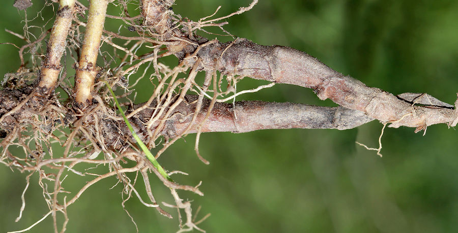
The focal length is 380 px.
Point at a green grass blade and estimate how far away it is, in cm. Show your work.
Position in the image: (139, 140)
Opposite edges: (103, 81), (172, 181)
Span in the image = sqrt((172 - 103)^2 + (181 - 81)^2) = 121 px
True span: about 4.3 cm
Depth = focal length * true span / span in the image = 380 * 4.3 / 121 = 13.5 cm
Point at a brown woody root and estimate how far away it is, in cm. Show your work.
Position in the image: (258, 117)
Opposite edges: (140, 119), (372, 119)
Span in the image = 372 - 140 = 232 px
True span: about 9.7 cm
Depth = focal length * true span / span in the image = 380 * 9.7 / 232 = 15.9 cm
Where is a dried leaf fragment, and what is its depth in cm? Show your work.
Position in the image: (423, 99)
Opposite edges: (397, 95), (453, 105)
Span in the image = sqrt((453 - 397)^2 + (105 - 95)^2) = 57 px
True span: about 2.3 cm
Depth = focal length * true span / span in the image = 380 * 2.3 / 57 = 15.3 cm
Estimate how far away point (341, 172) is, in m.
0.21
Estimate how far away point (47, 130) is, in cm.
15.4
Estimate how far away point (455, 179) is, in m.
0.18
